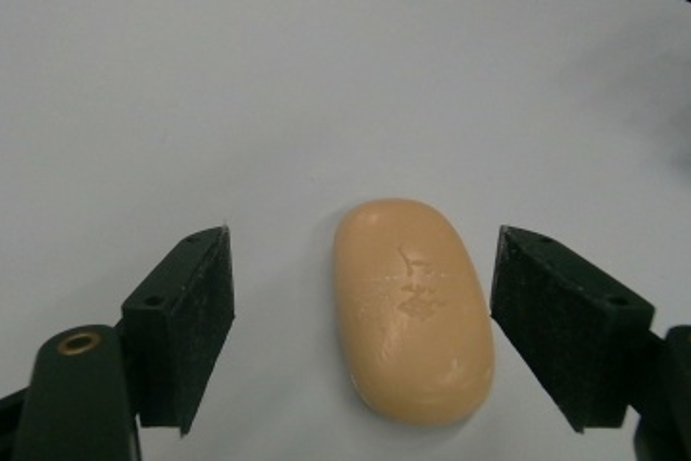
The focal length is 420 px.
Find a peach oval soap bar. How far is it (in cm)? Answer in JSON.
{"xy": [411, 308], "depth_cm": 15.0}
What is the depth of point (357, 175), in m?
0.213
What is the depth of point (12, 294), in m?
0.166
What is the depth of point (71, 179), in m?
0.199
